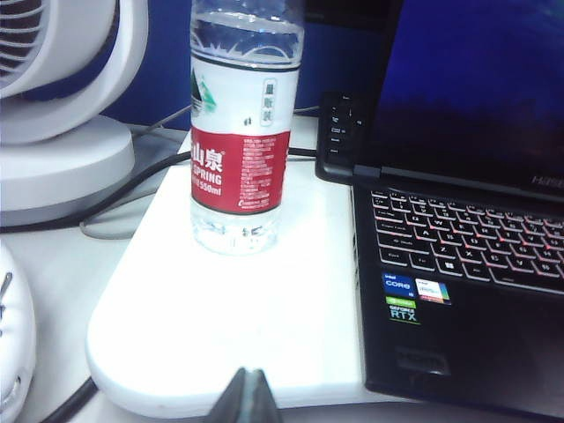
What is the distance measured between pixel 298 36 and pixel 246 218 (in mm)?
113

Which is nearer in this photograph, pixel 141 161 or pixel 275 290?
pixel 275 290

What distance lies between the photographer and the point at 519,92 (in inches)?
13.30

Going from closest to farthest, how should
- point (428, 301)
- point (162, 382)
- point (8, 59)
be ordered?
point (162, 382)
point (428, 301)
point (8, 59)

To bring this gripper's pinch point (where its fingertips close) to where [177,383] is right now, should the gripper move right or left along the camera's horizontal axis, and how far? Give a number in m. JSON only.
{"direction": "left", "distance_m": 0.043}

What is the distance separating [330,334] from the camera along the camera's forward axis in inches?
8.72

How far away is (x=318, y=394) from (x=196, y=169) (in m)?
0.149

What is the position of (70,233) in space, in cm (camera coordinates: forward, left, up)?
(35.9, 19.6, -1.8)

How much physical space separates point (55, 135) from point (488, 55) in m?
0.391

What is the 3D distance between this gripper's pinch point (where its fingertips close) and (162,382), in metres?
0.113

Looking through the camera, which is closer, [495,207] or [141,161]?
[495,207]

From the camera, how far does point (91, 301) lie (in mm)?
292

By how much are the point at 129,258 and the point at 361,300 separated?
0.482 ft

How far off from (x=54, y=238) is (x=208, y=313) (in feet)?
0.672

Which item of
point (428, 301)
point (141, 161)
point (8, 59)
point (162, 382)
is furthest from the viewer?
point (141, 161)

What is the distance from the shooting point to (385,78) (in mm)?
343

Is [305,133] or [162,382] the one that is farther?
[305,133]

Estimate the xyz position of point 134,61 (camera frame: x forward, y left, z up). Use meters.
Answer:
(0.391, 0.151, 0.147)

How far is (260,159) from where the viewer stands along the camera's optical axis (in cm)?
24.3

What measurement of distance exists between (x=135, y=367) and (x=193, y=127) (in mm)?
138

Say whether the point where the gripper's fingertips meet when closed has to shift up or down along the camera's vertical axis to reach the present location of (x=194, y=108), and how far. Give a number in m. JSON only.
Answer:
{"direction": "up", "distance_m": 0.099}

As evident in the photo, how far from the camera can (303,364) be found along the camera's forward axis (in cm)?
20.3

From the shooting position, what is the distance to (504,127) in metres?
0.352

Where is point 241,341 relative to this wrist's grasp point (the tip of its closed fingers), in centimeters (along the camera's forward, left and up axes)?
(11.6, 1.6, -3.0)

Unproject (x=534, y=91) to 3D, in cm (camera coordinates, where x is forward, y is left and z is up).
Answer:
(33.6, -20.5, 10.2)

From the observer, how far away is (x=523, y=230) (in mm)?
329

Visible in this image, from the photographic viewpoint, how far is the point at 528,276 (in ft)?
0.905
